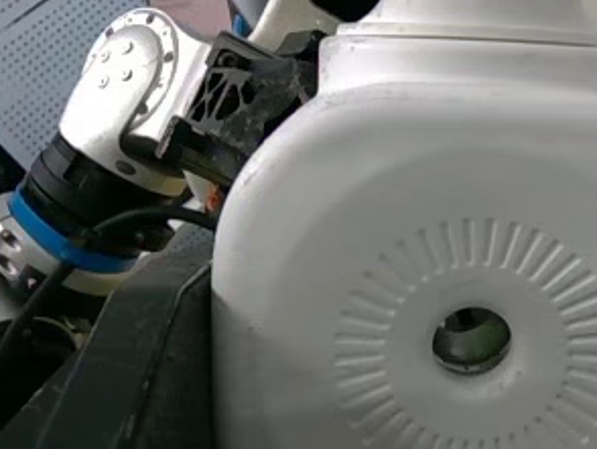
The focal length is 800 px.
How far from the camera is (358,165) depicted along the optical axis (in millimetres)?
78

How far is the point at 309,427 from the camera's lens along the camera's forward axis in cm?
8.4

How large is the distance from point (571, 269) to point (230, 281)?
3.4cm

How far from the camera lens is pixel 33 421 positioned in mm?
68

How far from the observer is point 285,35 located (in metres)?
0.243

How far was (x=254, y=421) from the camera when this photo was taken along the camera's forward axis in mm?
85

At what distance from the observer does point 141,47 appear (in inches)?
12.28

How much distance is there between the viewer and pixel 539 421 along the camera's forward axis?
0.083m

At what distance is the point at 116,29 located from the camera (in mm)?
330

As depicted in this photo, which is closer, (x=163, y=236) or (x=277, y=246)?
(x=277, y=246)

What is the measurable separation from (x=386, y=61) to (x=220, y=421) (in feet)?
0.135

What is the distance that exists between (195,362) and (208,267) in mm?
11

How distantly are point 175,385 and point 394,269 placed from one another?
0.92 inches

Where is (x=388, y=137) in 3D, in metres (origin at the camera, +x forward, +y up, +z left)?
(0.078, 0.008, -0.009)

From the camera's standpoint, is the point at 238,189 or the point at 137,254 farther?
the point at 137,254

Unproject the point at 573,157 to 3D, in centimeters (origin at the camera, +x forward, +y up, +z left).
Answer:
(7.6, 0.7, -2.7)

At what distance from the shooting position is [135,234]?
335 mm

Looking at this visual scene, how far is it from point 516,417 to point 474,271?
0.016 m

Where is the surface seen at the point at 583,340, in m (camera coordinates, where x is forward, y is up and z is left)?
(0.080, -0.012, -0.029)

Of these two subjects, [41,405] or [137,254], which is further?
[137,254]
